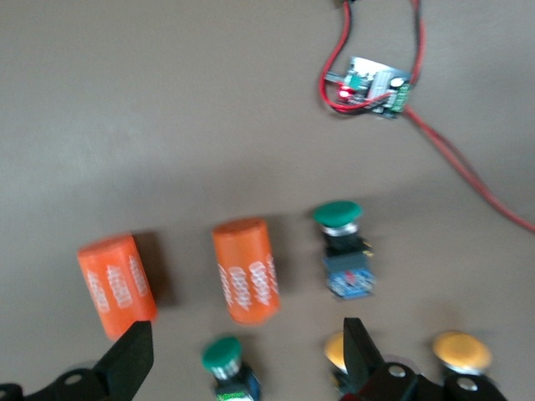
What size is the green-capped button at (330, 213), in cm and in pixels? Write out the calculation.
Real size ~ 3.9 cm
Opposite edges: (313, 213), (361, 213)
Size in pixels = 361 - 313 = 48 px
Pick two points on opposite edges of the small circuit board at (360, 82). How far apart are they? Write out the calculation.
Real size ~ 6.2 cm
Opposite edges: (330, 73), (407, 98)
Size in pixels = sqrt((407 - 330)**2 + (98 - 73)**2) = 81 px
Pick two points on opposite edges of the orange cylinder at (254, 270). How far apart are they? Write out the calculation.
Real size ~ 4.5 cm
Opposite edges: (220, 277), (274, 267)
Size in pixels = sqrt((274 - 220)**2 + (277 - 267)**2) = 55 px
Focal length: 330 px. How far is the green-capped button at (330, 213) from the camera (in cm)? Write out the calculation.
Distance = focal length * real size / size in pixels = 330 * 3.9 / 48 = 26.8 cm
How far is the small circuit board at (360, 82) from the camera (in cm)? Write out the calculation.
Distance = focal length * real size / size in pixels = 330 * 6.2 / 81 = 25.3 cm
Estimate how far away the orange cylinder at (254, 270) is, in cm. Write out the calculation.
Distance = focal length * real size / size in pixels = 330 * 4.5 / 55 = 27.0 cm
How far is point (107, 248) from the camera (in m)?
0.265
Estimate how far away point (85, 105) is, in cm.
27.3
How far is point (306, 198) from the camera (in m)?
0.282
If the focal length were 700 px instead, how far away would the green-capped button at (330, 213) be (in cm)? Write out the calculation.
Distance = focal length * real size / size in pixels = 700 * 3.9 / 48 = 56.9 cm
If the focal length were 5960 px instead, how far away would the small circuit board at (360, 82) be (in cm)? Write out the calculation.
Distance = focal length * real size / size in pixels = 5960 * 6.2 / 81 = 456.2 cm
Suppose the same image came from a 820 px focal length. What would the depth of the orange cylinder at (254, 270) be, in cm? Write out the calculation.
Distance = focal length * real size / size in pixels = 820 * 4.5 / 55 = 67.1 cm
